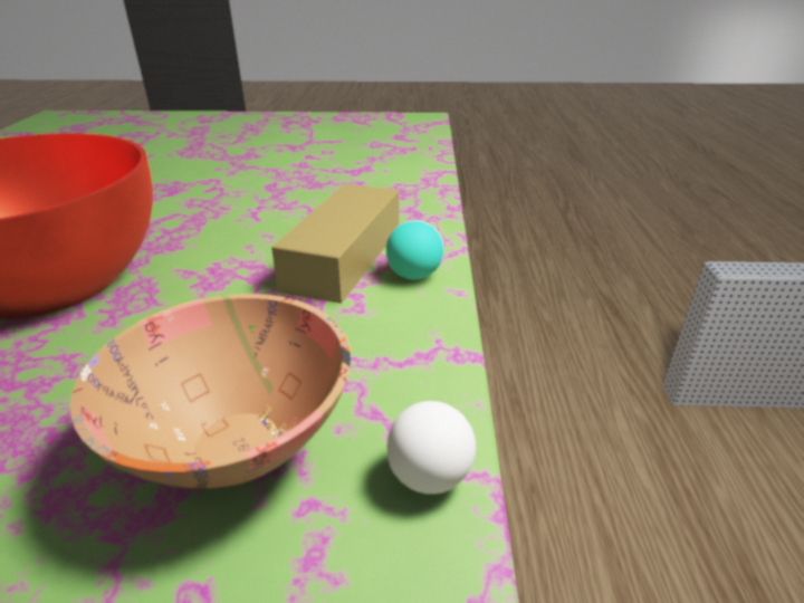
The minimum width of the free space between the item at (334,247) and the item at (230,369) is 0.08 metres.
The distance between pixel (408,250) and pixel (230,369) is 0.15 metres.
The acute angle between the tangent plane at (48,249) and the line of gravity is 9°.
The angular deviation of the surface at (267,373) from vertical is 40°.
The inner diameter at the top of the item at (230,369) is 0.11 metres.
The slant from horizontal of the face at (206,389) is 48°.
